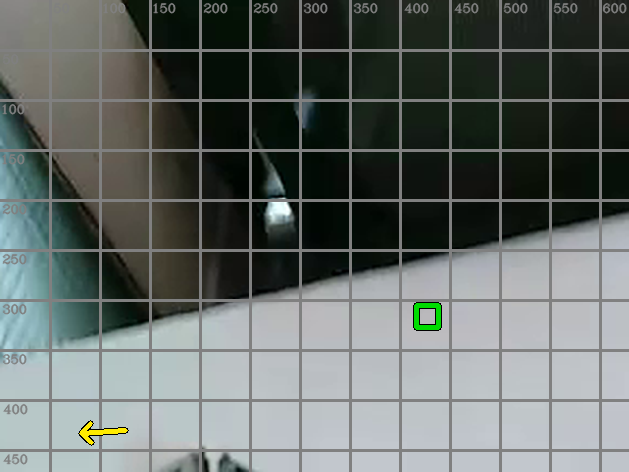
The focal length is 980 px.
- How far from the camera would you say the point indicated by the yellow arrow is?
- 20.7 inches
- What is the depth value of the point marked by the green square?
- 20.4 inches
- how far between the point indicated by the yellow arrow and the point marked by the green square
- 7.8 inches
